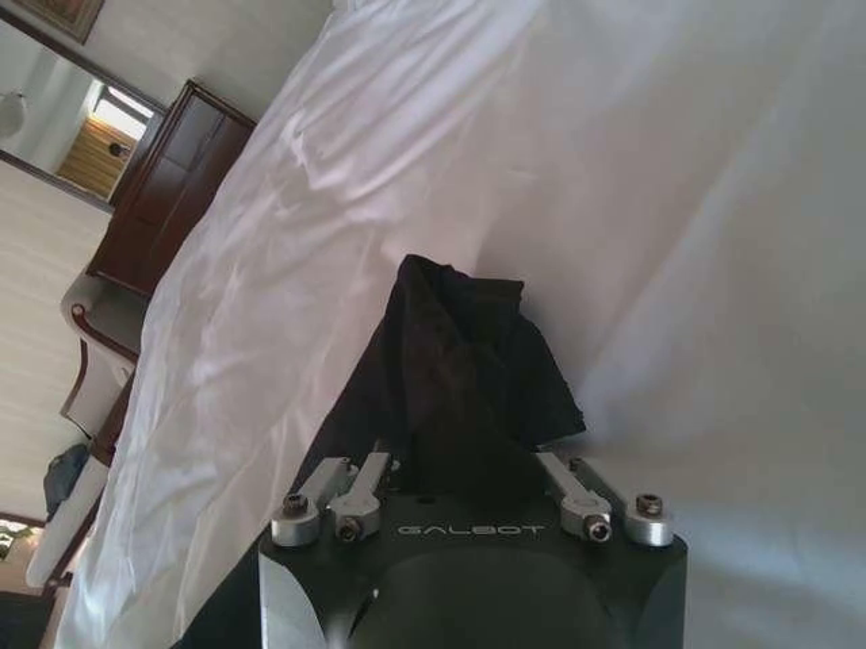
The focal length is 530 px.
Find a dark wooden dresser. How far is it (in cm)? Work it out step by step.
Pixel: (169, 188)
Opposite edges: (111, 282), (219, 100)
Apparent size = sqrt((219 - 111)^2 + (282 - 100)^2) = 212 px
Real size ≈ 115.4 cm
Distance = focal length * real size / apparent size = 530 * 115.4 / 212 = 288.5 cm
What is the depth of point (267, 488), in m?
0.37
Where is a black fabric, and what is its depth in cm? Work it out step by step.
Pixel: (64, 469)
Opposite edges: (46, 506), (76, 445)
Apparent size = sqrt((76 - 46)^2 + (506 - 445)^2) = 68 px
Real size ≈ 42.6 cm
Distance = focal length * real size / apparent size = 530 * 42.6 / 68 = 332.0 cm
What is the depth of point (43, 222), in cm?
305.6
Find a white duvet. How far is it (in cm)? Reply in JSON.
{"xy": [651, 161], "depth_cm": 20.5}
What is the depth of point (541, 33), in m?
0.32
